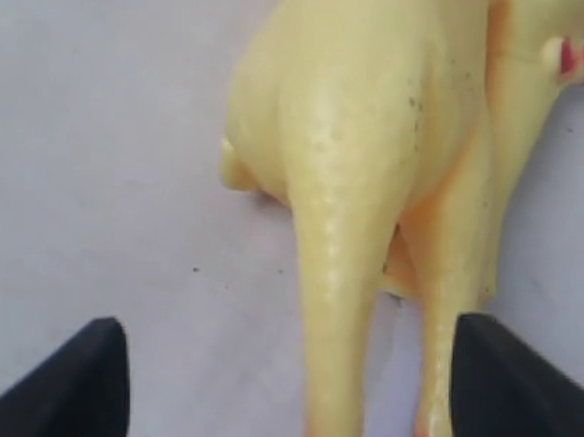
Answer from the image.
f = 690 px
Projected onto the approach axis, the distance from the fingertips to the long yellow rubber chicken at column 366, row 120 comes to 0.06 m.
To line up on the long yellow rubber chicken at column 366, row 120, the camera view shows the gripper should go up.
The left/right displacement of the long yellow rubber chicken at column 366, row 120 relative to the tool tip is 0.02 m right.
